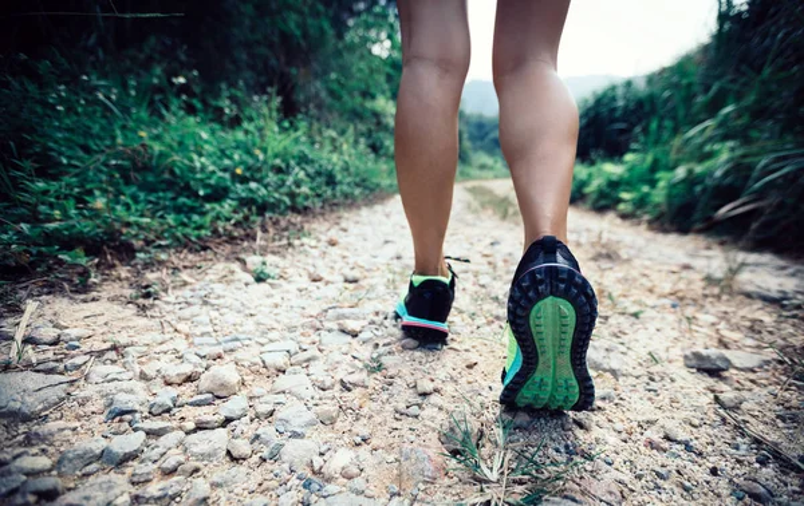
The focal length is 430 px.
The real-world length of the small rock @ (81, 455) comes to approximately 0.053 m.
The distance between the lens and the twig @ (22, 331) is 0.561 m.
The segment joining the small rock @ (81, 455) and the twig @ (22, 331) has a length of 0.261 m.
